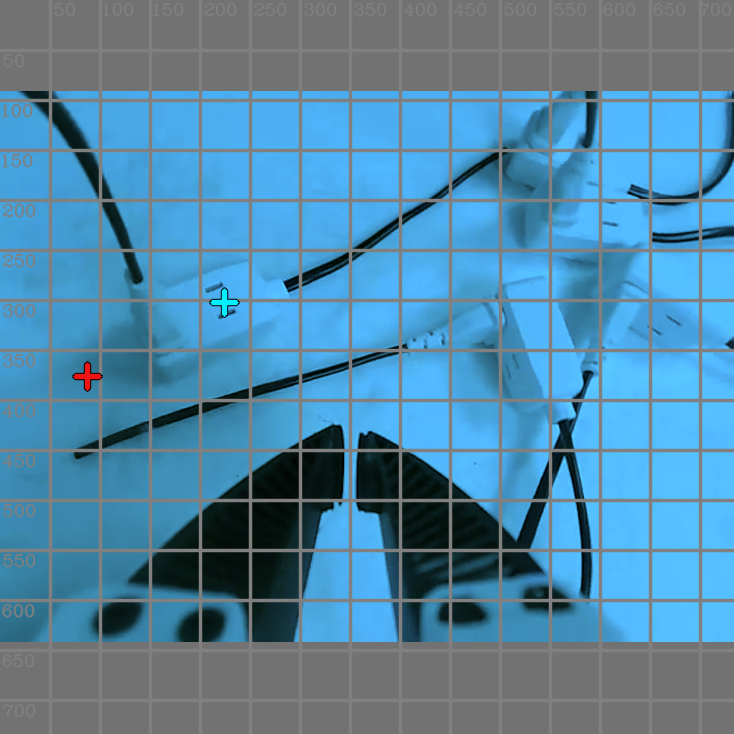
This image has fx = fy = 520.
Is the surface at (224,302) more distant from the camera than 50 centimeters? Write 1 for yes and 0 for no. 0
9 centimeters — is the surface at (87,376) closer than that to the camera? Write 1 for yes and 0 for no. 0
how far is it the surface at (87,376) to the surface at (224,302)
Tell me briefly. The straight-line distance between the surface at (87,376) and the surface at (224,302) is 5.7 centimeters.
